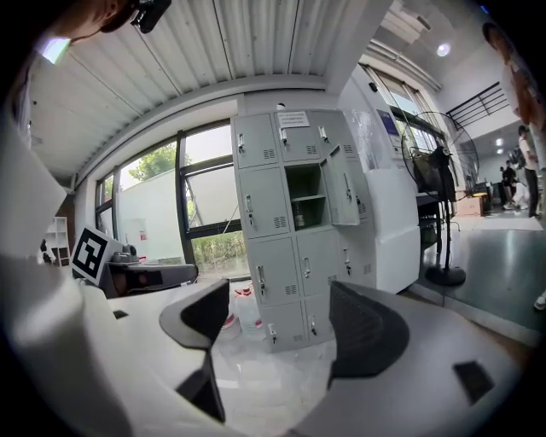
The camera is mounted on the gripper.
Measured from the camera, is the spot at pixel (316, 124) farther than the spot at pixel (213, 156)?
no
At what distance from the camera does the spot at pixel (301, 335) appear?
Somewhere near 76.4 cm.
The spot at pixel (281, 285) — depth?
I'd estimate 77.2 cm.
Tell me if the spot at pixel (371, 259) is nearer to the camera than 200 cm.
yes
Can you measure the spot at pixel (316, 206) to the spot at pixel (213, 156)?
Close to 146.9 cm.
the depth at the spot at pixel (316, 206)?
Roughly 105.0 cm.
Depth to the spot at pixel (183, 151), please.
It's about 151.1 cm away.
